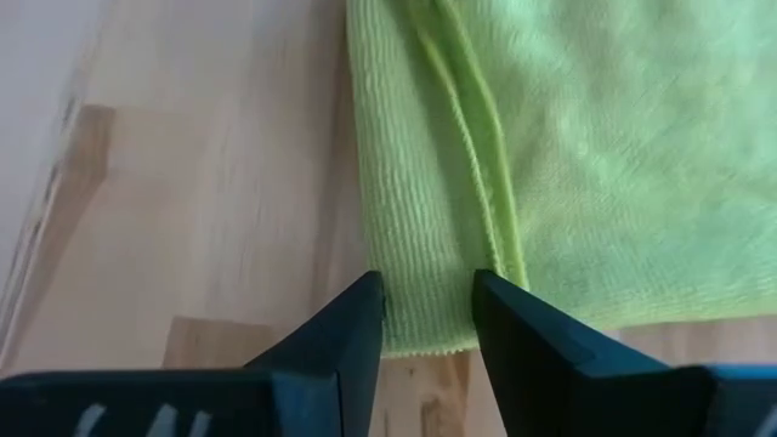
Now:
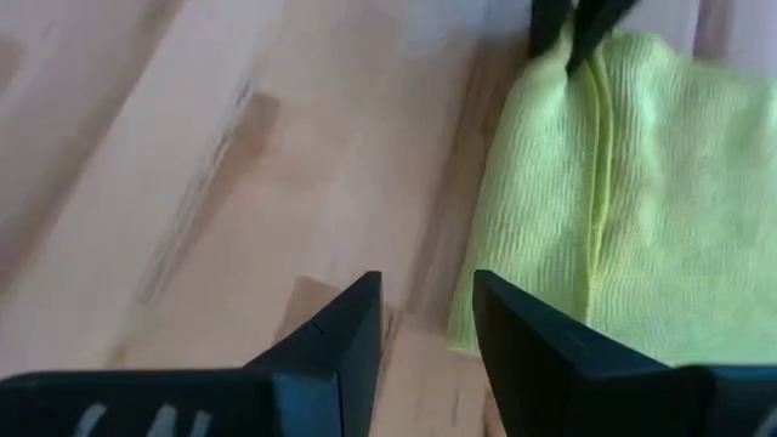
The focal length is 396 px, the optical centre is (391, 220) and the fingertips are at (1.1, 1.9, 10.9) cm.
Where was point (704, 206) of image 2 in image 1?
[637, 90]
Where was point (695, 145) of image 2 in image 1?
[610, 24]
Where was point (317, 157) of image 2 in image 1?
[172, 165]
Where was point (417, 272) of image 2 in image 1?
[316, 280]
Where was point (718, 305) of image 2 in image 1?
[682, 202]
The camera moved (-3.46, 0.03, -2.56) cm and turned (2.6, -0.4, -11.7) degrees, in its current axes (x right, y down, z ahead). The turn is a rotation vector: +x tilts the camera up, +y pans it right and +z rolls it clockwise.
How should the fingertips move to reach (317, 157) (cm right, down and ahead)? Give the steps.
Match in image 1: (172, 165)
Lens distortion: small
Corrected for the turn = (172, 165) rotated by (-2.6, 0.4, 11.7) degrees = (191, 141)
Shift in x = 191 − 317 = -126 px
Pixels from centre = 191 − 391 = -200 px
Depth = (focal length × move right − pixels from centre × move ahead) / shift = (396 × (-3.46) − (-200) × (-2.56)) / (-126) = (-1370.16 − 512) / (-126) = -1882.16 / (-126) = 14.9 cm
Right of the camera = (x − centre x) × depth / focal length = (317 − 391) × 14.9 / 396 = -2.8 cm
Down from the camera = (y − centre y) × depth / focal length = (157 − 220) × 14.9 / 396 = -2.4 cm
Offset = (right, down, depth) − fingertips = (-2.8, -2.4, 14.9) − (1.1, 1.9, 10.9) = (-3.9, -4.3, 4.0) cm
If I closed now, would that point be between the fingertips? no
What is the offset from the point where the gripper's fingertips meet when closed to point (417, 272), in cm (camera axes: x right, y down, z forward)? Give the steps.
Match in image 1: (316, 280)
Lens distortion: small
Corrected for the turn = (316, 280) rotated by (-2.6, 0.4, 11.7) degrees = (306, 282)
Shift in x = 306 − 417 = -111 px
Pixels from centre = 306 − 391 = -85 px
Depth = (focal length × move right − pixels from centre × move ahead) / shift = (396 × (-3.46) − (-85) × (-2.56)) / (-111) = (-1370.16 − 217.6) / (-111) = -1587.76 / (-111) = 14.3 cm
Right of the camera = (x − centre x) × depth / focal length = (417 − 391) × 14.3 / 396 = 0.9 cm
Down from the camera = (y − centre y) × depth / focal length = (272 − 220) × 14.3 / 396 = 1.9 cm
Offset = (right, down, depth) − fingertips = (0.9, 1.9, 14.3) − (1.1, 1.9, 10.9) = (-0.2, 0.0, 3.4) cm
If I closed now, would that point be between the fingertips? no
